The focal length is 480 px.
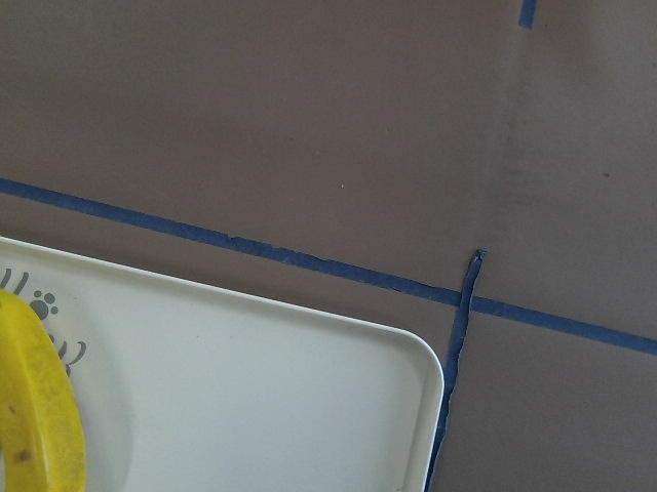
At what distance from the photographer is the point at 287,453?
1.012ft

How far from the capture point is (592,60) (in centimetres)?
34.7

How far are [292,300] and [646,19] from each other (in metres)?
0.333

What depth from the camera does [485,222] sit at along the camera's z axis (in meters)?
0.331

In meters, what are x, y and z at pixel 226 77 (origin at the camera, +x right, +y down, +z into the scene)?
(-0.073, -0.123, 0.342)

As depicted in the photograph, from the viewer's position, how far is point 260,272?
32.5cm

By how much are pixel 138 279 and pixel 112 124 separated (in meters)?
0.112

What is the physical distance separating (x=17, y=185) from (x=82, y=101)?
73 millimetres

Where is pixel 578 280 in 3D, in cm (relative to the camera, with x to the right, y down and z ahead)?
(17.1, 2.2, 32.7)

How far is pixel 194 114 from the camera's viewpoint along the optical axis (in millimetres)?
338

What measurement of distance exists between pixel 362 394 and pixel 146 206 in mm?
194

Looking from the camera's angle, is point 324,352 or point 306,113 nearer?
point 324,352

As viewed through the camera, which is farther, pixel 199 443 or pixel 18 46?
pixel 18 46

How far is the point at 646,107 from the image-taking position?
1.124ft

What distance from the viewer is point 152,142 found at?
0.335m

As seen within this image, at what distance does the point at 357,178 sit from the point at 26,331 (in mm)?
232

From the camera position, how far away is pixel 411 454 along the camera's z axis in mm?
308

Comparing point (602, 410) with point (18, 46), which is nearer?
point (602, 410)

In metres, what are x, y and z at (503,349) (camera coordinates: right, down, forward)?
(0.117, 0.067, 0.320)

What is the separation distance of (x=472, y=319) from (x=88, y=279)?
260mm

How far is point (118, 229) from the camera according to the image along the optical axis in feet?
1.072
